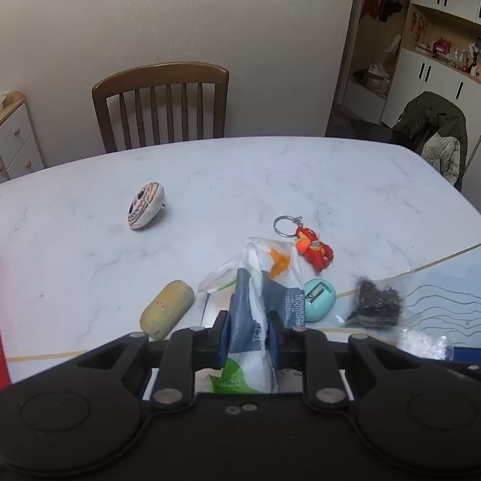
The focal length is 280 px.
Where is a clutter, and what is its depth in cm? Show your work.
Pixel: (175, 299)
Endpoints: (154, 298), (180, 320)
Apparent size = sqrt((180 - 154)**2 + (320 - 298)**2) = 34 px
Actual size ~ 2.7 cm
Depth = focal length * actual size / apparent size = 280 * 2.7 / 34 = 22.2 cm
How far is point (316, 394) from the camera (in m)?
0.060
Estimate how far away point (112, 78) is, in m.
0.669
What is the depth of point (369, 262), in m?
0.274
